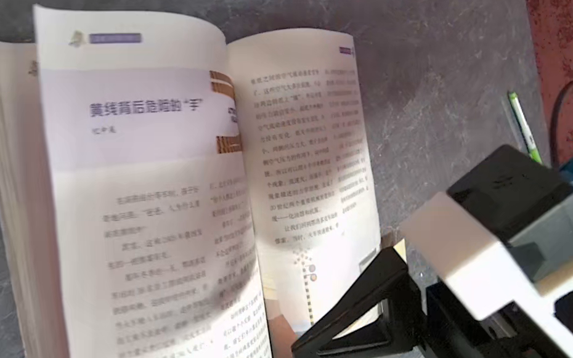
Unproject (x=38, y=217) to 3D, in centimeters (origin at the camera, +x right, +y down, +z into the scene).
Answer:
(-15.2, 2.2, 23.0)

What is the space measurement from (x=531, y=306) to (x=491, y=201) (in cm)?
3.8

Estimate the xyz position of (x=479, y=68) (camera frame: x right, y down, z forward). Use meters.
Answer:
(0.263, -0.146, 0.653)

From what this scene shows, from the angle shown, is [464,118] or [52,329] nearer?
[52,329]

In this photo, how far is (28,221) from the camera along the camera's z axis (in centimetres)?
22.6

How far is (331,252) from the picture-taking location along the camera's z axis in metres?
0.363

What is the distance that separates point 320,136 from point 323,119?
14 millimetres

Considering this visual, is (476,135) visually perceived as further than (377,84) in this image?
Yes

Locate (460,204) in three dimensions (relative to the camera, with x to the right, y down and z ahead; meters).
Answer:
(0.060, 0.009, 0.163)

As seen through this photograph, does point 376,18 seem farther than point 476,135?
No

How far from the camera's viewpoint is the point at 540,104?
2.626 feet

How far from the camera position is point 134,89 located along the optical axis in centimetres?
24.5

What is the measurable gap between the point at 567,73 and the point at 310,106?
0.646 meters

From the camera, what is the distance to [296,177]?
1.118 ft

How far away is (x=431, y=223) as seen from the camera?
16.5cm

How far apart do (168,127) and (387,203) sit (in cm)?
29.5

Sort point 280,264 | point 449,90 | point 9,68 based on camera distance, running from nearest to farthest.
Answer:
1. point 9,68
2. point 280,264
3. point 449,90

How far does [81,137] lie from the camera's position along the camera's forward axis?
8.77 inches

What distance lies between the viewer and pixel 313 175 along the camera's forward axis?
35.0 cm

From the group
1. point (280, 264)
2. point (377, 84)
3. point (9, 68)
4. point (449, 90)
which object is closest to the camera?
point (9, 68)

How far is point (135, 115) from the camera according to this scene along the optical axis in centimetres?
24.4

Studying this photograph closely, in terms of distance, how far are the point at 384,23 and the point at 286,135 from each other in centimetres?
23.4

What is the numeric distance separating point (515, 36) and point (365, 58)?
396mm
